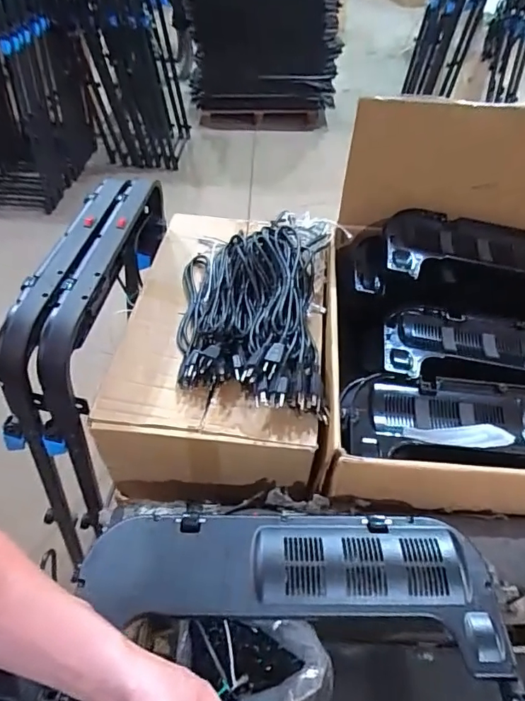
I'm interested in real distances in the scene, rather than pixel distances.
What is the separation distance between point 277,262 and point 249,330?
132 mm

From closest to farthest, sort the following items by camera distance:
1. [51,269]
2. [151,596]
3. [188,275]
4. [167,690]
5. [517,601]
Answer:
1. [167,690]
2. [151,596]
3. [517,601]
4. [51,269]
5. [188,275]

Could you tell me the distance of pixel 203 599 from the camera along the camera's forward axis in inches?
22.04

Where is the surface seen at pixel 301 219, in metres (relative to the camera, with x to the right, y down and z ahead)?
(0.082, -0.280, 0.998)

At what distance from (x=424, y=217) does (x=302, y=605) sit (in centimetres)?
69.1

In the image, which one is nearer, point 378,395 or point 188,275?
point 378,395

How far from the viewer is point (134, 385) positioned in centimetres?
75.8

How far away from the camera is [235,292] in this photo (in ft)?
2.75

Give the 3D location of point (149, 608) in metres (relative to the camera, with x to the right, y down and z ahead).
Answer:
(-0.126, 0.286, 0.553)

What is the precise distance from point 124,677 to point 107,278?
1.637ft

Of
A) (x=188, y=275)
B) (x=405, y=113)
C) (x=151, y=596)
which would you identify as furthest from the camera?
(x=188, y=275)

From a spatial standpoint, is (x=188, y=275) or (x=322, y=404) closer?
(x=322, y=404)

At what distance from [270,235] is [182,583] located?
1.835ft

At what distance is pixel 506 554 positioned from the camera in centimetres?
64.4

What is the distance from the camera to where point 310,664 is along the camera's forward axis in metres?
0.59

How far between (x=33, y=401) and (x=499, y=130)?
2.870ft

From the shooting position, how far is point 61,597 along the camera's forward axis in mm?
444

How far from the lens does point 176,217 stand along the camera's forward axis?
3.407 ft

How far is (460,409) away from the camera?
0.77 meters

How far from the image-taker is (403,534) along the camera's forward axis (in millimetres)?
607

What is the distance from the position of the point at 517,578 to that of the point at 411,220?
1.951ft

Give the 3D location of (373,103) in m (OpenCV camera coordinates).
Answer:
(0.187, -0.416, 0.780)

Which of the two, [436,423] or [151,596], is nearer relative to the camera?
[151,596]
